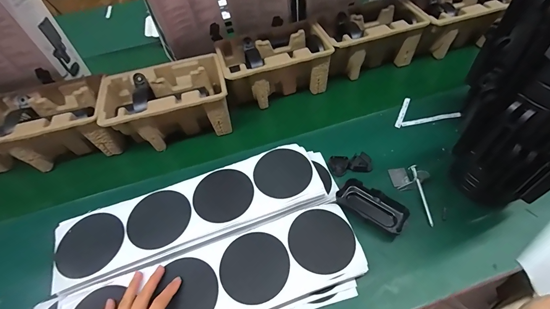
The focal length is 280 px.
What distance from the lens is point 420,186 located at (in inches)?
17.70

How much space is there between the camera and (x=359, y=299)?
1.214 feet

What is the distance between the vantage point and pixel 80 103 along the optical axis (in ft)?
1.928

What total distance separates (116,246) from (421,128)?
0.561 m

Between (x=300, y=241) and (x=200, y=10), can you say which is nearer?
(x=300, y=241)

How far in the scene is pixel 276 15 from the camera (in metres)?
0.709

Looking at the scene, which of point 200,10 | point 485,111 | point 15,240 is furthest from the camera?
point 200,10

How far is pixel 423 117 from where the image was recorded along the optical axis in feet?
1.838

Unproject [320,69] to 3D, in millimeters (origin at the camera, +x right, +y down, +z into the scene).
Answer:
(98, -178, 598)

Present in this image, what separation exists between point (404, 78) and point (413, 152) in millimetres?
275

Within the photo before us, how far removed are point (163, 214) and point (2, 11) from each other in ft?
1.675

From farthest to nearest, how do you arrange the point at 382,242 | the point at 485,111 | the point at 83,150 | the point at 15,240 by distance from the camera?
1. the point at 83,150
2. the point at 15,240
3. the point at 382,242
4. the point at 485,111

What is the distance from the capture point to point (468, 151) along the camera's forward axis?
40.0cm

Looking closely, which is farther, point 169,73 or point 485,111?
point 169,73

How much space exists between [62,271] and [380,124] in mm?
575

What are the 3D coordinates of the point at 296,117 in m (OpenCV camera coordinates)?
(0.052, -0.084, 0.653)

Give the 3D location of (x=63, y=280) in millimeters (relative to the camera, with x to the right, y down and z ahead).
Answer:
(-287, 173, 394)

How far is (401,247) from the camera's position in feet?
1.332

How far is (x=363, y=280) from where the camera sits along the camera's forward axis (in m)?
0.382

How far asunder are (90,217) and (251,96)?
369mm

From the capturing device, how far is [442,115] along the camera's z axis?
0.556 metres

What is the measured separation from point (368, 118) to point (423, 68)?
0.265m

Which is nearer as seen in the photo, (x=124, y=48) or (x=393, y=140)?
(x=393, y=140)
